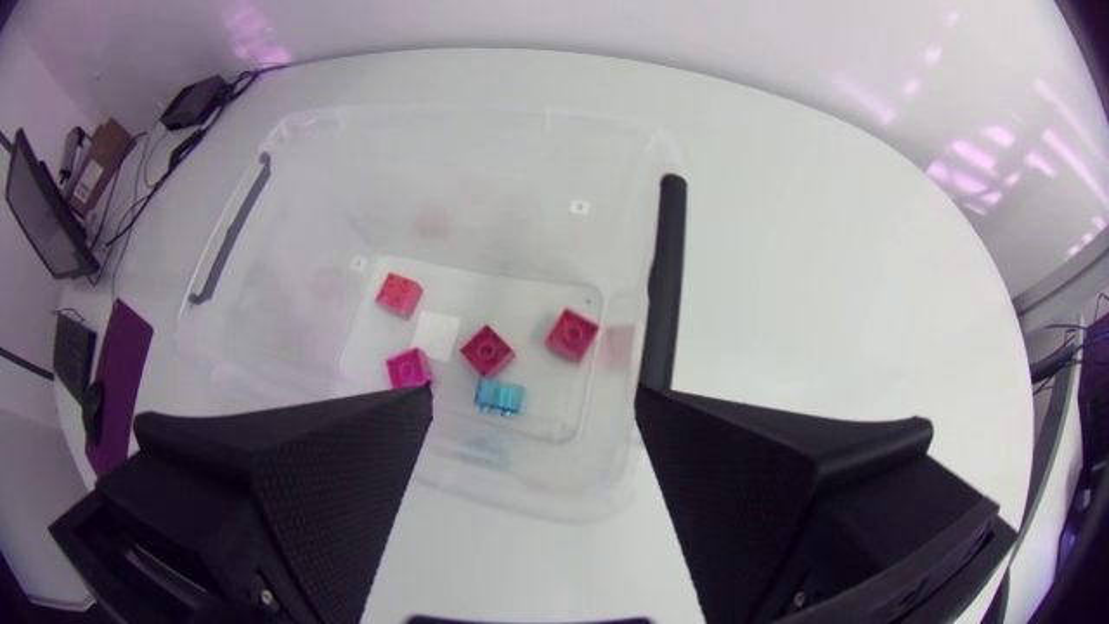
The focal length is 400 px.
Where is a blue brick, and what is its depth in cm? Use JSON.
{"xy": [503, 397], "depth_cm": 26.7}
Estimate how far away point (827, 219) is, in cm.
34.8
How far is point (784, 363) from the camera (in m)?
0.300
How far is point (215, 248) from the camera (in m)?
0.204
